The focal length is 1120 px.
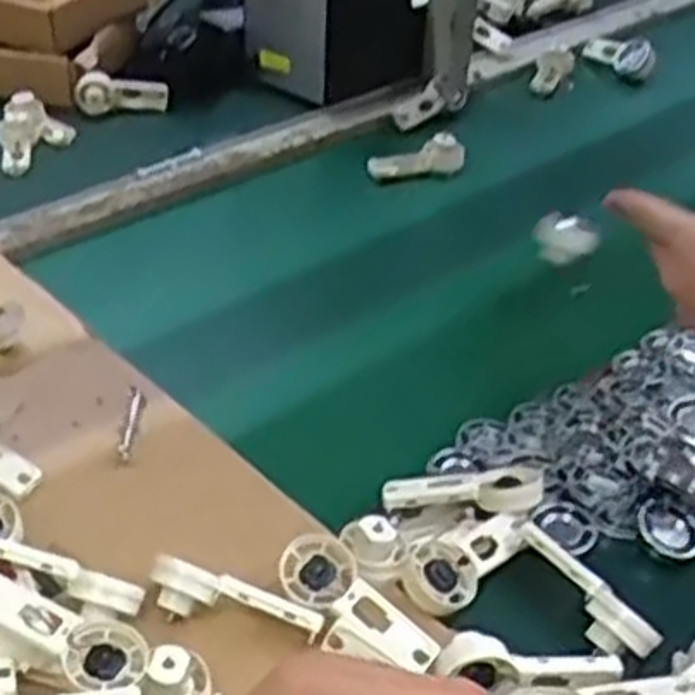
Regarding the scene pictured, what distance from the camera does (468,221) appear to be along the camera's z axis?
113.3cm

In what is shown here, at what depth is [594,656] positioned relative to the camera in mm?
587

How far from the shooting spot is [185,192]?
3.409 feet

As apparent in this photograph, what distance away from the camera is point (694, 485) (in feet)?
2.285

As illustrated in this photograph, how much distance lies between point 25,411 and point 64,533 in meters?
0.111

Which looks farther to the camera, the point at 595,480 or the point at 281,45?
the point at 281,45

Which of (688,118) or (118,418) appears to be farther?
(688,118)

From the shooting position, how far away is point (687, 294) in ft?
2.166

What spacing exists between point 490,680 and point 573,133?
81.1cm

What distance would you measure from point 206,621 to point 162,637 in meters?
0.024

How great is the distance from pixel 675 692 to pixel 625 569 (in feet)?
0.462

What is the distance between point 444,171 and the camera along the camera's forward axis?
1091 mm

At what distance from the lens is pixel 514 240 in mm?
1139

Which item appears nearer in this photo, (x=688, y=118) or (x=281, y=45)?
(x=281, y=45)

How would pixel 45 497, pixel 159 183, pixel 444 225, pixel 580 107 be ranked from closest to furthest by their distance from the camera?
pixel 45 497 → pixel 159 183 → pixel 444 225 → pixel 580 107

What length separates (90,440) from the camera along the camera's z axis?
697 millimetres

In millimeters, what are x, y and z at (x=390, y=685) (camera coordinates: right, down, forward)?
(14, 110, 364)

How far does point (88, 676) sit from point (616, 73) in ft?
3.253

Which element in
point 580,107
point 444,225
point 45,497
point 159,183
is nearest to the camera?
point 45,497

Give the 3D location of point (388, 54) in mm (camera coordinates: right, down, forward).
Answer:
(43, -312, 1208)

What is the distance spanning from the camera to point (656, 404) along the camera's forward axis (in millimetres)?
774

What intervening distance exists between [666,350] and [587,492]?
0.183 meters

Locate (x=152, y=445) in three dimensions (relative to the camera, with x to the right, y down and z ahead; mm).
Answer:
(-122, 61, 690)
